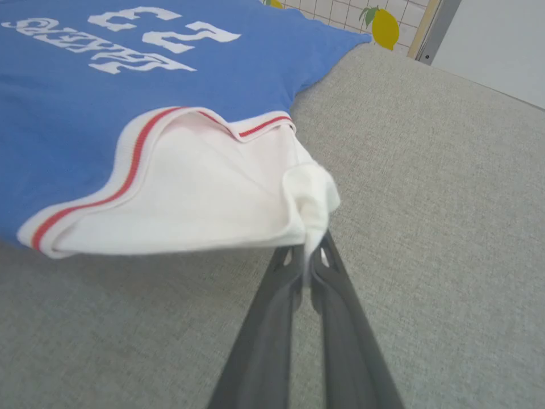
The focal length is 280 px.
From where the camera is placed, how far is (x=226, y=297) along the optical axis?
0.494ft

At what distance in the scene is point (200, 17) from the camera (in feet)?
1.02

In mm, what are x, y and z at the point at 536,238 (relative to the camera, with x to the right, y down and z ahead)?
(187, 24, 180)

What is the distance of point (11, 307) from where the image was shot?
0.15 metres

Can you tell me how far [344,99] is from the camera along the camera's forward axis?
0.26m

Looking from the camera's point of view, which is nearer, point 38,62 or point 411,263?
point 411,263

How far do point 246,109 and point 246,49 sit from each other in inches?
4.03

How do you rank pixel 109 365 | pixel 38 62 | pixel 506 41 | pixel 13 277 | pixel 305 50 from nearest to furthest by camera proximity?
pixel 109 365
pixel 13 277
pixel 38 62
pixel 305 50
pixel 506 41

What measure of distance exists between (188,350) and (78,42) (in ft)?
0.92

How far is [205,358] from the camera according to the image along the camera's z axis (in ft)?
0.45

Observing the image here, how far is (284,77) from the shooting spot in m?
0.26

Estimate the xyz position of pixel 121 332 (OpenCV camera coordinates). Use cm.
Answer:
(-7.4, 6.3, 14.2)

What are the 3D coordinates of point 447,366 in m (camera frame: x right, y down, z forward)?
(0.089, 0.082, 0.134)

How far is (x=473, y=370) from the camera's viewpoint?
0.436 feet

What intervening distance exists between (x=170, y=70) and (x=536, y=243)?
1.021ft

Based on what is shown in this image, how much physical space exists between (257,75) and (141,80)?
0.306 feet

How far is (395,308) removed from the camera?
14.9cm

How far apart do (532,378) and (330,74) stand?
0.28m

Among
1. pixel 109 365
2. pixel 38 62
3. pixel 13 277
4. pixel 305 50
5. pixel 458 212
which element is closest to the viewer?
pixel 109 365

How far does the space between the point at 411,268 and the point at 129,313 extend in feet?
0.52

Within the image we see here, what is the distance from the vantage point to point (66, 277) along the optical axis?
0.16 meters

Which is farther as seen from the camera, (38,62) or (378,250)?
(38,62)

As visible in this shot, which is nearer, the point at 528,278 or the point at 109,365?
the point at 109,365
